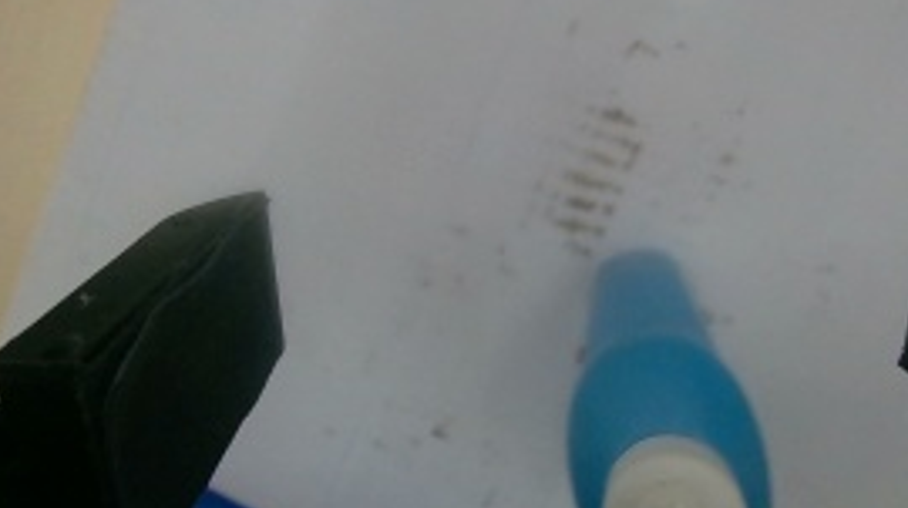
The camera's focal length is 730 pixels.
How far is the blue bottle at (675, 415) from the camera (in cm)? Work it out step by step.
Actual span ~ 4.7 cm
Endpoints: (570, 415), (751, 415)
Apparent span = 751 - 570 = 181 px
Distance from the camera = focal length * actual span / apparent span = 730 * 4.7 / 181 = 19.0 cm
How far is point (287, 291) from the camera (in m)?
0.375
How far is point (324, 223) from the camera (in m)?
0.370
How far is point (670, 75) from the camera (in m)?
0.344
